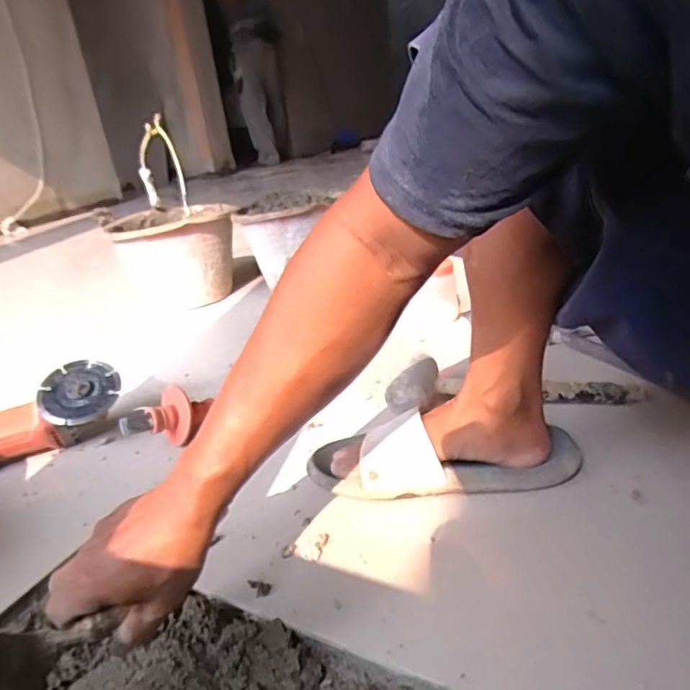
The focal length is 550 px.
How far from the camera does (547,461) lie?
1.784 ft

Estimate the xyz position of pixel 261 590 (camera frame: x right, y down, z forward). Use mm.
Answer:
(-73, 213, 475)

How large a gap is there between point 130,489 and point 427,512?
346mm

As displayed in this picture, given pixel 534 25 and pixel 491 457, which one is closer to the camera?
pixel 534 25

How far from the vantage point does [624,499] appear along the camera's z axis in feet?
1.701

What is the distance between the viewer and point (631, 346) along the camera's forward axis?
1.363ft

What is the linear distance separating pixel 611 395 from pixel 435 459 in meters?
0.262

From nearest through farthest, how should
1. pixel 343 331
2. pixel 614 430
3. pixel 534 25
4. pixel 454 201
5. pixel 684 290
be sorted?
pixel 534 25
pixel 454 201
pixel 343 331
pixel 684 290
pixel 614 430

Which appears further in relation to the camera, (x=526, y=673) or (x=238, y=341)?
(x=238, y=341)

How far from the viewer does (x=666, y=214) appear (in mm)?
344

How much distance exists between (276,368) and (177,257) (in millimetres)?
882

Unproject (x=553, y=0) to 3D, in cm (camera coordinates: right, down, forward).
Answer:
(7.8, -13.0, 20.6)

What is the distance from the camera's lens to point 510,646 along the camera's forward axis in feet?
1.344

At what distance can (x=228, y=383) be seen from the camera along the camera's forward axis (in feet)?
1.136

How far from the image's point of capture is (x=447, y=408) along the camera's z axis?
55.0 cm

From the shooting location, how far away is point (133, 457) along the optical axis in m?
0.699

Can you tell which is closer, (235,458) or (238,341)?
(235,458)

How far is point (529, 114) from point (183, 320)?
3.477ft

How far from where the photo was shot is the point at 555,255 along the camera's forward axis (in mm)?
448

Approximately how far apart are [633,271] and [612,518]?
0.821ft

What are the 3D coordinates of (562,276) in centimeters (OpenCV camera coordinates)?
(18.4, -5.8, 46.3)

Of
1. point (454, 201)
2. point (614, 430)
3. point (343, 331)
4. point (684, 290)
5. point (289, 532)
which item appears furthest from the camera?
point (614, 430)

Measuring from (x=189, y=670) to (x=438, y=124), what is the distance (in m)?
0.421
